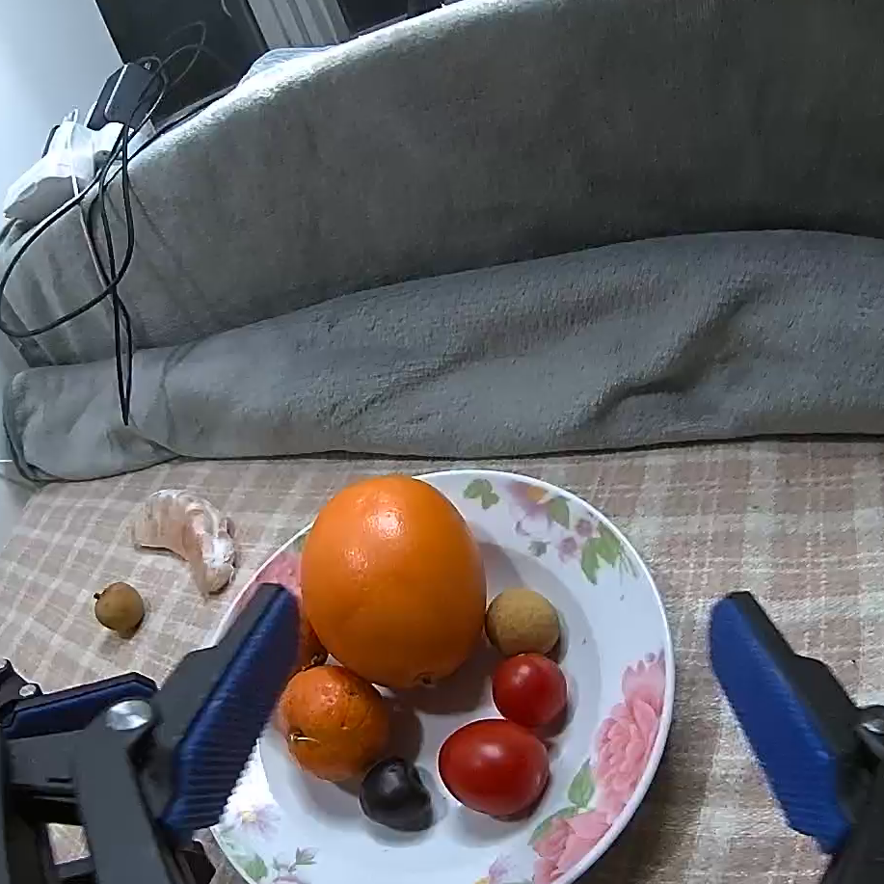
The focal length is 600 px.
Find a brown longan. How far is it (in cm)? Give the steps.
Pixel: (522, 622)
Edge pixels: (485, 621), (560, 623)
Span in the image = sqrt((560 - 485)^2 + (623 - 621)^2) = 75 px
Real span ≈ 2.5 cm
Distance from the camera = focal length * real span / span in the image = 600 * 2.5 / 75 = 20.0 cm
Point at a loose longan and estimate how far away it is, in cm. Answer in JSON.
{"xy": [120, 607], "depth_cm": 27.3}
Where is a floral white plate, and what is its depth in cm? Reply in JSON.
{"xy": [622, 599], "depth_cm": 18.5}
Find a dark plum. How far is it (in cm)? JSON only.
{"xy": [395, 791], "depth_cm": 16.5}
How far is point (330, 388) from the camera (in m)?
0.305
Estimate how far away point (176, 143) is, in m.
0.273
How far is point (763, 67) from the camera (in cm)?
18.4
